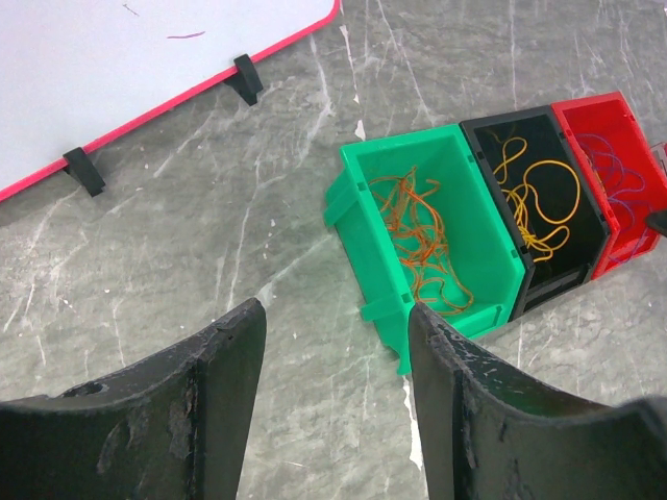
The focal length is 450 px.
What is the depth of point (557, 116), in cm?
44.2
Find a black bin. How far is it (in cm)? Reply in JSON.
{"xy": [590, 236], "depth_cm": 43.6}
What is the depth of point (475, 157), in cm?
38.5
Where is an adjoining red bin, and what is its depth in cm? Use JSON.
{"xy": [633, 192], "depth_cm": 50.4}
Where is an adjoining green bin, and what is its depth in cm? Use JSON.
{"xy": [434, 150], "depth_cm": 39.1}
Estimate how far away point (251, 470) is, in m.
0.328
